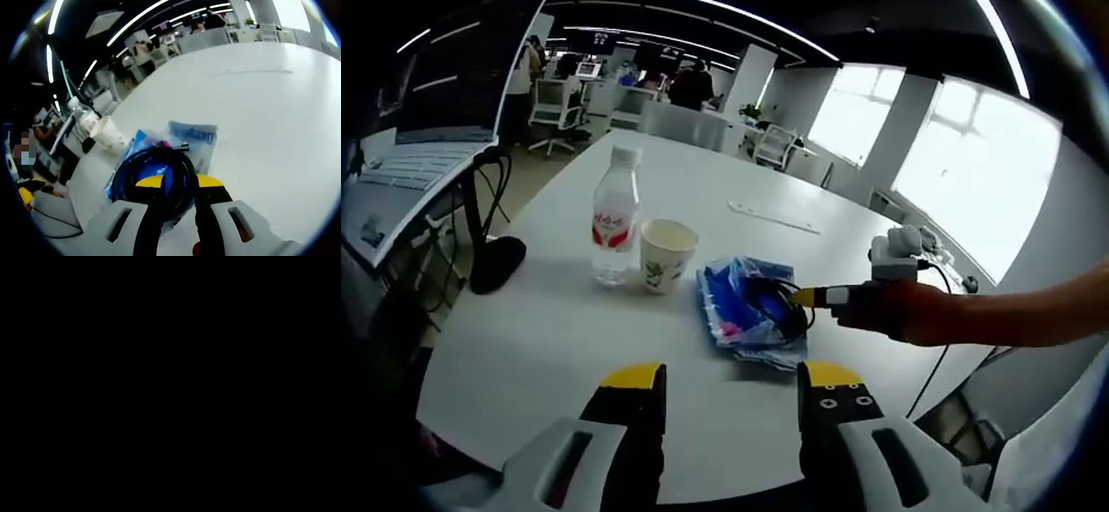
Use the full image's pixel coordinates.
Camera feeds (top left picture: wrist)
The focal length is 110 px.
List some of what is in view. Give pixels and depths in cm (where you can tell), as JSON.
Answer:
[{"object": "blue-and-white plastic packet", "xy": [194, 137], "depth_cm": 16.3}, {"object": "white tabletop", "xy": [266, 107], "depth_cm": 15.8}, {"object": "coiled black cable", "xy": [160, 173]}]

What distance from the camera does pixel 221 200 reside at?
62 millimetres

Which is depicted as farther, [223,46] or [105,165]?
[223,46]

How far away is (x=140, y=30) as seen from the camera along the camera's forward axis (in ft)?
9.20

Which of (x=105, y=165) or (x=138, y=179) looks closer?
(x=138, y=179)

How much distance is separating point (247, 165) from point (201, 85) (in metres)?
0.26

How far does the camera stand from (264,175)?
0.315ft

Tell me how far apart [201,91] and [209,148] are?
0.617 ft

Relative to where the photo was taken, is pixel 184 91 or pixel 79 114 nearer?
pixel 79 114

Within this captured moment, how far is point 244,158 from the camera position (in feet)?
0.41

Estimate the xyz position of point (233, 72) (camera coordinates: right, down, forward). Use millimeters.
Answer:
(175, -160, 289)

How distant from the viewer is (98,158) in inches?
10.83

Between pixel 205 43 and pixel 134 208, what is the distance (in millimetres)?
1085

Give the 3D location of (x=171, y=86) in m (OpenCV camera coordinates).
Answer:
(-0.017, -0.138, 0.392)

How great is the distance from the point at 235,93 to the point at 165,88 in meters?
0.25

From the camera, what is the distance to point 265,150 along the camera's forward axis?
0.12 meters

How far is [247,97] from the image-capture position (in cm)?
19.6

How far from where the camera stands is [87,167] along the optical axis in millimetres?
271
